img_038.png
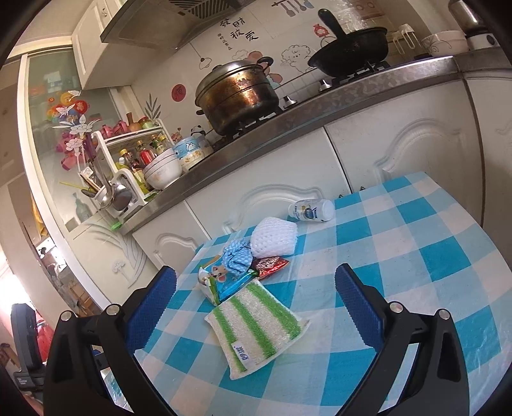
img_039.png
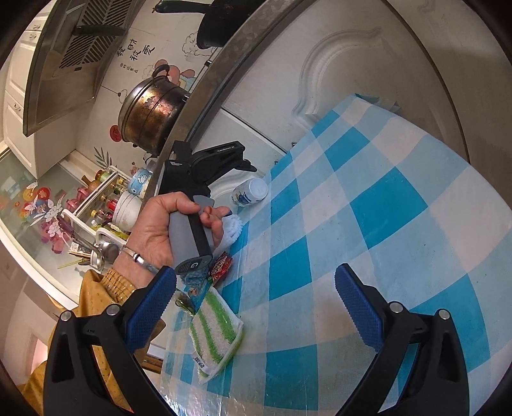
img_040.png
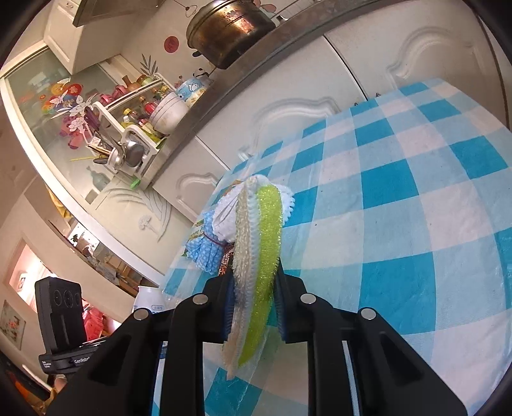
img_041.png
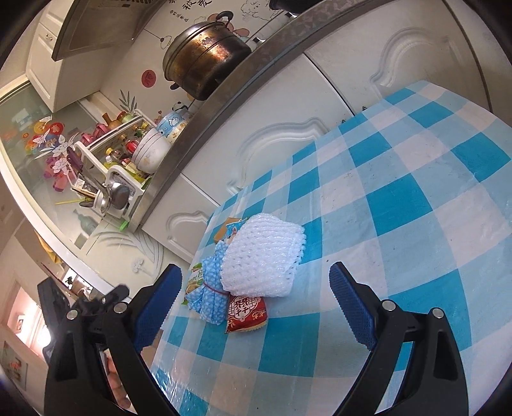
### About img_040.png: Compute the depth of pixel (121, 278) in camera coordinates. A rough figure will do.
The depth is 2.08m.

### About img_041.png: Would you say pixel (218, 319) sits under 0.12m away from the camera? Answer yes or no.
no

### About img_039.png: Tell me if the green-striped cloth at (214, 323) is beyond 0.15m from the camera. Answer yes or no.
yes

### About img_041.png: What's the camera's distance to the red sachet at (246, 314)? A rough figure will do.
I'd say 0.17m.

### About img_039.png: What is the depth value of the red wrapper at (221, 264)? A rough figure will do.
It's about 0.30m away.

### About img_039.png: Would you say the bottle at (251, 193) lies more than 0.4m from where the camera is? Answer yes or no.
no

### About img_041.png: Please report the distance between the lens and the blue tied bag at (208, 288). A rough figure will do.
Its depth is about 0.20m.

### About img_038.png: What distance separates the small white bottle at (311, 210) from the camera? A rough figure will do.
Roughly 0.35m.

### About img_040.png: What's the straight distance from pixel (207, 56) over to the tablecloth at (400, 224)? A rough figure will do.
My estimate is 0.68m.

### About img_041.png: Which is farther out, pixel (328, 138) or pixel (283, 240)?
The farther one is pixel (328, 138).

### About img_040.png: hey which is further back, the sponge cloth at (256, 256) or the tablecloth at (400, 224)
It's the tablecloth.

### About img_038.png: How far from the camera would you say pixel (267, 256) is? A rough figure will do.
About 0.30m.

